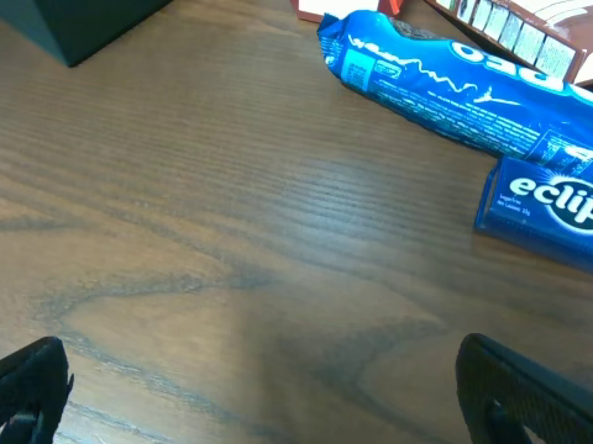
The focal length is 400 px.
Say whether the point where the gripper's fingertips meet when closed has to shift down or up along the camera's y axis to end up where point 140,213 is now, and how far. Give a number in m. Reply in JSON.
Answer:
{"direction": "up", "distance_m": 0.039}

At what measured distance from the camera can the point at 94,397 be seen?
16.5 centimetres

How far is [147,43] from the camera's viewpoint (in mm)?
273

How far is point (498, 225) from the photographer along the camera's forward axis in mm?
198

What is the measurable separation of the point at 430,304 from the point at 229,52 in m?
0.204

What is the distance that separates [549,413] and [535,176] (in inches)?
6.20

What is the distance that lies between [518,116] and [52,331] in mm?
248

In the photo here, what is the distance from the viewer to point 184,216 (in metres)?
0.209

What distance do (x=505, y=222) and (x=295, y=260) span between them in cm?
9.8

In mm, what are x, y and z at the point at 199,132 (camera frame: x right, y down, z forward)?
(-59, -54, 237)

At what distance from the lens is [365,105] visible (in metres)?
0.251

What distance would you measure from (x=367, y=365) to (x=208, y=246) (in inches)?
3.71

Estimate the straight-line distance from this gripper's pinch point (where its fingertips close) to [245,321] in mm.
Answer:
92

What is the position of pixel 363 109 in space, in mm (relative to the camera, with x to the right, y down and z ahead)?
(40, -69, 250)

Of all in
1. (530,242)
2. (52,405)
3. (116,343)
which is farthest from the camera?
(530,242)

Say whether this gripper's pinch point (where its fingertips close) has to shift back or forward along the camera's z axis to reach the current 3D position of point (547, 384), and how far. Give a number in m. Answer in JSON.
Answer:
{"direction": "back", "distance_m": 0.021}

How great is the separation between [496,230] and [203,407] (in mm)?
158

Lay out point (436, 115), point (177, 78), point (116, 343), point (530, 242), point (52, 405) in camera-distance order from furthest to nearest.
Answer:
1. point (177, 78)
2. point (436, 115)
3. point (530, 242)
4. point (116, 343)
5. point (52, 405)

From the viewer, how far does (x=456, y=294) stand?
196mm

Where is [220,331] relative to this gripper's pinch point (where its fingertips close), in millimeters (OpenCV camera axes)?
(-25, 16, 88)

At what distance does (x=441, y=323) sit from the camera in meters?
0.189

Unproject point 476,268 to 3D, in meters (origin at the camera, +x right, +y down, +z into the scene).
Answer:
(0.086, 0.022, 0.203)

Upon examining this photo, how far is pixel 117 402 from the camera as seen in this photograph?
0.541ft

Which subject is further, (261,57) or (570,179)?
(261,57)

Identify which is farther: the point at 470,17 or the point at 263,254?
the point at 470,17

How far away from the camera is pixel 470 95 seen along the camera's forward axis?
21.2 cm
